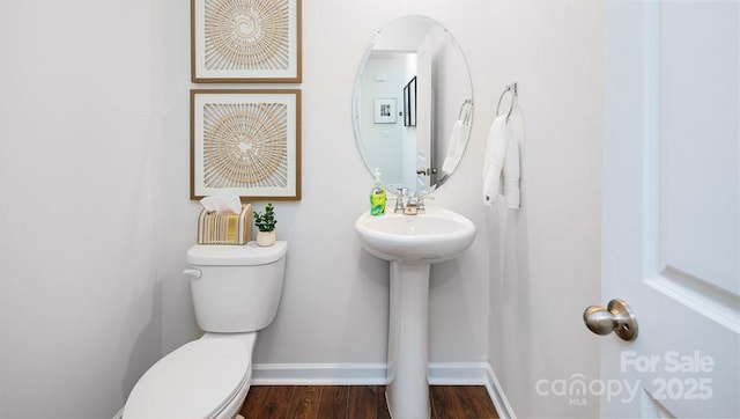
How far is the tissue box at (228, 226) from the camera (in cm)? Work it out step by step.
Opposite edges: (197, 224), (252, 224)
Real size ≈ 25.0 cm
Apparent size = 252 - 197 = 55 px
Focal length ≈ 420 px
Depth = focal length × real size / apparent size = 420 × 25.0 / 55 = 190.9 cm
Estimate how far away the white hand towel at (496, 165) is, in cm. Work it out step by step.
Opposite edges: (500, 115), (487, 205)
Real size ≈ 34.8 cm
Apparent size = √((500 - 487)² + (205 - 115)²) = 91 px
Depth = focal length × real size / apparent size = 420 × 34.8 / 91 = 160.6 cm
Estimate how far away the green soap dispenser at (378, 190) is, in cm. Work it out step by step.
Opposite edges: (378, 169), (378, 216)
Real size ≈ 21.3 cm
Apparent size = 216 - 169 = 47 px
Depth = focal length × real size / apparent size = 420 × 21.3 / 47 = 190.3 cm
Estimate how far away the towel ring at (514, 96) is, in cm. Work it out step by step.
Opposite edges: (517, 84), (506, 118)
Real size ≈ 14.3 cm
Apparent size = √((517 - 506)² + (118 - 84)²) = 36 px
Depth = focal length × real size / apparent size = 420 × 14.3 / 36 = 166.8 cm
